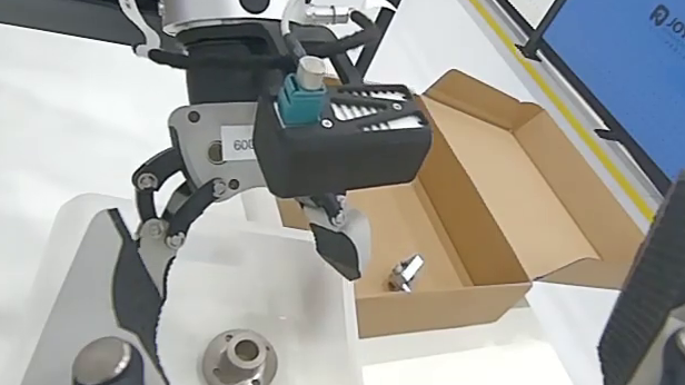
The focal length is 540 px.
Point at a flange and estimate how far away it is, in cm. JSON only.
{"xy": [238, 363], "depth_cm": 38.0}
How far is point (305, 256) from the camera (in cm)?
42.6
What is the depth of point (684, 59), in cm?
200.5
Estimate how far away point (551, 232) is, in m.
0.63
